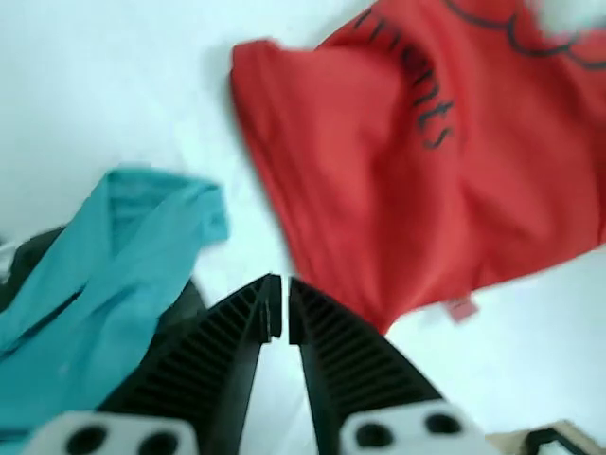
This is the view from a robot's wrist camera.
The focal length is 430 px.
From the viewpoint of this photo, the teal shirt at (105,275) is 184 mm away.
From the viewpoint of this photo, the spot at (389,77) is 213 mm away.
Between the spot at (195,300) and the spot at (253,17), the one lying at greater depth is the spot at (195,300).
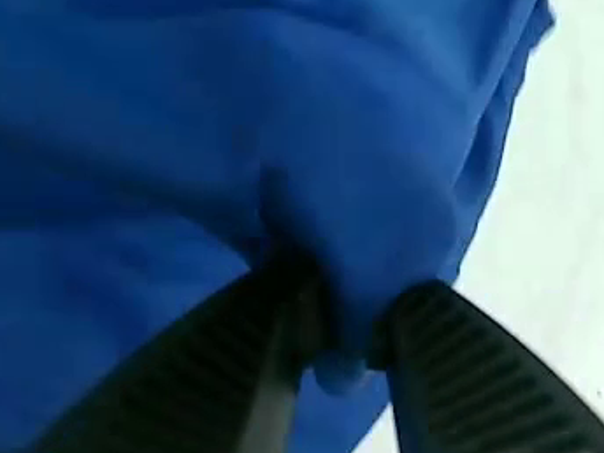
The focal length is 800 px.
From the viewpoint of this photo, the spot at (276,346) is 110 mm away.
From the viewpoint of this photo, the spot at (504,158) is 209 mm away.
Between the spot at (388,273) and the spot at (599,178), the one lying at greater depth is the spot at (599,178).
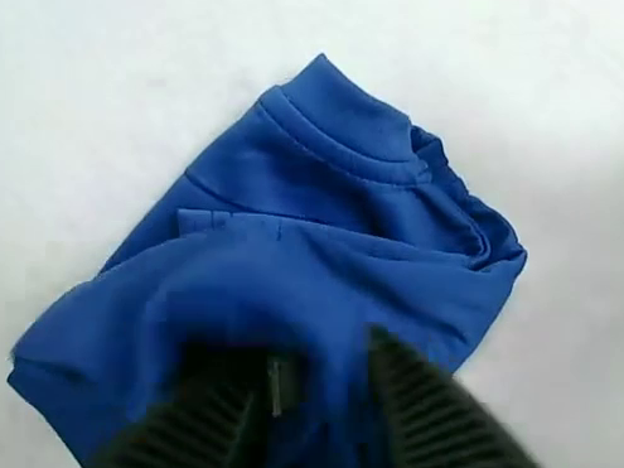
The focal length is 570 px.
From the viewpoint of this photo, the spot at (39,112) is 198 mm away.
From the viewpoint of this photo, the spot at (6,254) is 209 mm away.
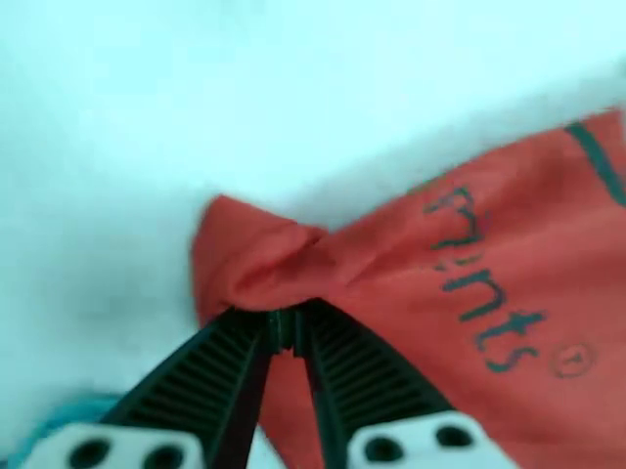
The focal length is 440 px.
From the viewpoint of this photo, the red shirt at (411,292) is 132 mm away.
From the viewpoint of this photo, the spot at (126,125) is 108 mm away.
